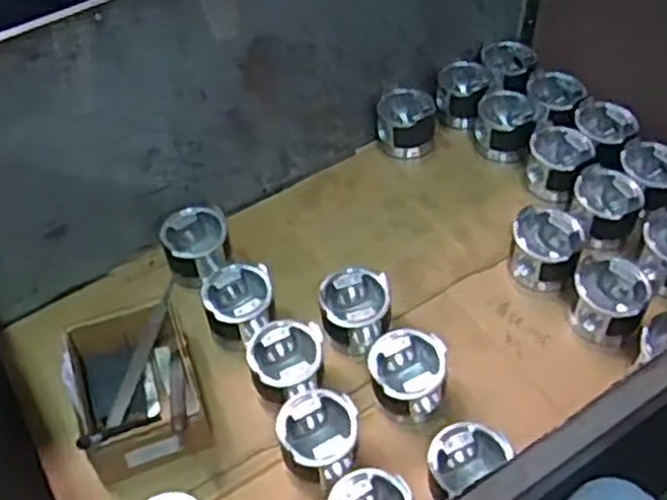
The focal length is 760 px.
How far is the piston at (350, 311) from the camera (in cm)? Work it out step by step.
Edge pixels: (355, 267), (355, 356)
Actual size ≈ 12.5 cm
Apparent size = 356 − 267 = 89 px
Depth = focal length × actual size / apparent size = 760 × 12.5 / 89 = 106.7 cm
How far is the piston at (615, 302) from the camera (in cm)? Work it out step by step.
Edge pixels: (610, 256), (610, 348)
Actual size ≈ 12.6 cm
Apparent size = 348 − 256 = 92 px
Depth = focal length × actual size / apparent size = 760 × 12.6 / 92 = 104.1 cm
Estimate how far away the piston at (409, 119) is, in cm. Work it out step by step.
Edge pixels: (405, 87), (405, 160)
Actual size ≈ 12.5 cm
Apparent size = 160 − 87 = 73 px
Depth = focal length × actual size / apparent size = 760 × 12.5 / 73 = 130.1 cm
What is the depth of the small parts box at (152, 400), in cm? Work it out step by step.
Edge pixels: (108, 317), (150, 468)
Actual size ≈ 20.8 cm
Apparent size = √((150 − 108)² + (468 − 317)²) = 157 px
Depth = focal length × actual size / apparent size = 760 × 20.8 / 157 = 100.7 cm
